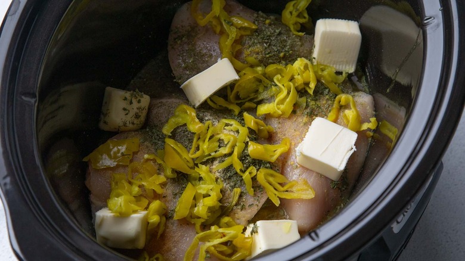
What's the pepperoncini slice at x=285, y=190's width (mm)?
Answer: 17 millimetres.
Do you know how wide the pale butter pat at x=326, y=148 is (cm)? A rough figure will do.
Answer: 3 centimetres.
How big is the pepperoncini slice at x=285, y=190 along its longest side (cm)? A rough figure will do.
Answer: 3 centimetres.
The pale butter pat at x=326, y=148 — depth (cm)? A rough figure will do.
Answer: 40 centimetres.
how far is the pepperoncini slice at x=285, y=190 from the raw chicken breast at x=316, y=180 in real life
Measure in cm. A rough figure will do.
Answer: 2 centimetres.
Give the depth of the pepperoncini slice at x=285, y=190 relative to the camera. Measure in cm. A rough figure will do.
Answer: 41 centimetres.
